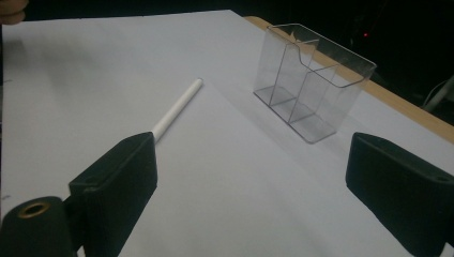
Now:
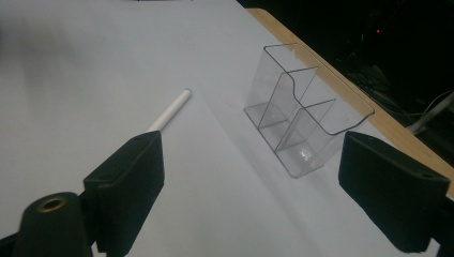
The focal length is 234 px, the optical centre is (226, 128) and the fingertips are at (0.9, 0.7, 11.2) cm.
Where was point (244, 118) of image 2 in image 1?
[255, 99]
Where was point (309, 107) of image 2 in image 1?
[317, 70]
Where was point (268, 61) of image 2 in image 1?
[271, 41]
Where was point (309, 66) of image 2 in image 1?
[311, 41]
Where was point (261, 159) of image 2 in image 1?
[277, 130]
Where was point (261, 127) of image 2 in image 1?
[272, 105]
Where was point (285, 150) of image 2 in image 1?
[297, 122]
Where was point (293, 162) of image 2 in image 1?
[307, 130]
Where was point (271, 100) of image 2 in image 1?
[277, 82]
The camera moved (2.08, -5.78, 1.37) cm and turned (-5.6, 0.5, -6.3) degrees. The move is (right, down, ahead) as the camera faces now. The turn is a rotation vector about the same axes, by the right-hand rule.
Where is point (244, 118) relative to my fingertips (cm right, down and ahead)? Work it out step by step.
In image 1: (255, 99)
Lens distortion: small
Without the rotation = (255, 99) rotated by (5.6, -0.5, 6.3) degrees = (258, 79)
Parallax in y = 79 − 118 = -39 px
Pixels from centre = 79 − 128 = -49 px
Depth = (focal length × move down − pixels from centre × move ahead) ÷ parallax = (234 × (-5.78) − (-49) × 1.37) ÷ (-39) = (-1352.52 − (-67.13)) ÷ (-39) = -1285.39 ÷ (-39) = 33.0 cm
Right of the camera = (x − centre x) × depth ÷ focal length = (244 − 226) × 33.0 ÷ 234 = 2.5 cm
Down from the camera = (y − centre y) × depth ÷ focal length = (118 − 128) × 33.0 ÷ 234 = -1.4 cm
From the fingertips = (right, down, depth) − fingertips = (2.5, -1.4, 33.0) − (0.9, 0.7, 11.2) = (1.6, -2.1, 21.8) cm
Between the fingers? no
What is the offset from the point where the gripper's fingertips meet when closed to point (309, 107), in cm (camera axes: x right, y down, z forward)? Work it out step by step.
In image 1: (317, 70)
Lens distortion: small
Without the rotation = (317, 70) rotated by (5.6, -0.5, 6.3) degrees = (324, 56)
Parallax in y = 56 − 107 = -51 px
Pixels from centre = 56 − 128 = -72 px
Depth = (focal length × move down − pixels from centre × move ahead) ÷ parallax = (234 × (-5.78) − (-72) × 1.37) ÷ (-51) = (-1352.52 − (-98.64)) ÷ (-51) = -1253.88 ÷ (-51) = 24.6 cm
Right of the camera = (x − centre x) × depth ÷ focal length = (309 − 226) × 24.6 ÷ 234 = 8.7 cm
Down from the camera = (y − centre y) × depth ÷ focal length = (107 − 128) × 24.6 ÷ 234 = -2.2 cm
From the fingertips = (right, down, depth) − fingertips = (8.7, -2.2, 24.6) − (0.9, 0.7, 11.2) = (7.8, -2.9, 13.4) cm
Between the fingers? no
